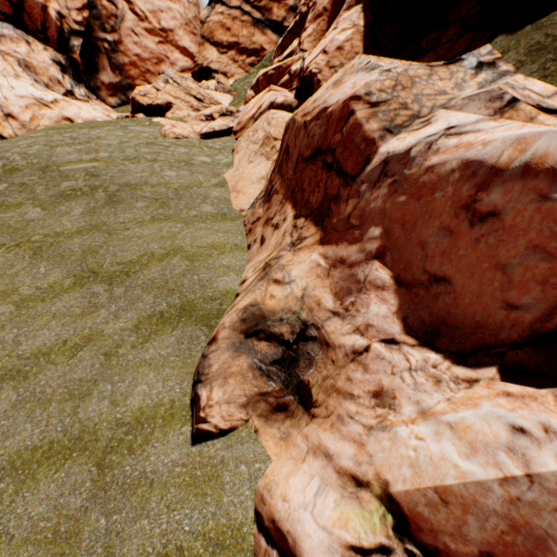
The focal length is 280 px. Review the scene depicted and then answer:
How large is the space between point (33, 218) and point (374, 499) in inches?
681

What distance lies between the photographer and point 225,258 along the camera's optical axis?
11.1 m

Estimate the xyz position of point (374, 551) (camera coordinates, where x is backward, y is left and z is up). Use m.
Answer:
(-4.35, -1.50, -4.26)

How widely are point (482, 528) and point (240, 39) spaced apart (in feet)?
164

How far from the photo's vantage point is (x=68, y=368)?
8445mm

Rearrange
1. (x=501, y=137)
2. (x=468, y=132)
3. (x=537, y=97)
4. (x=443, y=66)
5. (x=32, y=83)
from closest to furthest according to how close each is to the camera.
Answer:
(x=501, y=137), (x=468, y=132), (x=537, y=97), (x=443, y=66), (x=32, y=83)

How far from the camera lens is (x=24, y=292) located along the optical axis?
10.6m

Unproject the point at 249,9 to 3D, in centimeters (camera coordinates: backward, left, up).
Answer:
(-3744, 392, 3621)

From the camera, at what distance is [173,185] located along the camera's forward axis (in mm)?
15266

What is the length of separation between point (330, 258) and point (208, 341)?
15.1ft

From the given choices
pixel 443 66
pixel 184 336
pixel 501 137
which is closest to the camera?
pixel 501 137

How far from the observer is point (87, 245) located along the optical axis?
39.1 ft

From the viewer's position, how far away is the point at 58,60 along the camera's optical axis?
27.6 meters

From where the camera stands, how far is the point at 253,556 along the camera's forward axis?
5367 millimetres

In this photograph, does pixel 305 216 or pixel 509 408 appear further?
pixel 305 216

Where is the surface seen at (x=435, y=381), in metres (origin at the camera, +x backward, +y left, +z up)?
(-4.98, -2.81, -1.84)

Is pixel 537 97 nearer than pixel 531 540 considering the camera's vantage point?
No

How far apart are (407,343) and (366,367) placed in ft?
3.24

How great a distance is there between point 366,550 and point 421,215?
5872 mm

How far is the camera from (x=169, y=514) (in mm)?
5770

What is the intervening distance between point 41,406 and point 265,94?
24780mm

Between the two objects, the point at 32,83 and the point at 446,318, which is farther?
the point at 32,83

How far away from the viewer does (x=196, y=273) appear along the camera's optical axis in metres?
10.2
